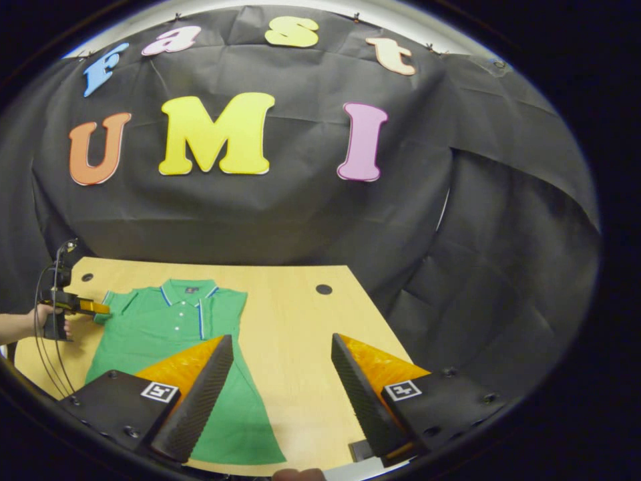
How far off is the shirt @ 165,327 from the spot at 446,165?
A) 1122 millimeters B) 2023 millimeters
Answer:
A
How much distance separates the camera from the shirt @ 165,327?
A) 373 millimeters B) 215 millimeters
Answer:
A
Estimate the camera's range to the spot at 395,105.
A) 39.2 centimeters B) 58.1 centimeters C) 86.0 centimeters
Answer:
B
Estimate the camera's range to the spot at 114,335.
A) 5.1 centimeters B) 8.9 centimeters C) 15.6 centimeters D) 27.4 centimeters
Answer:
D
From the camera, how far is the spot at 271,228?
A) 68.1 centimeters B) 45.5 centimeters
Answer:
A
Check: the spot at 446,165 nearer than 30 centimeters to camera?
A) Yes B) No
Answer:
B
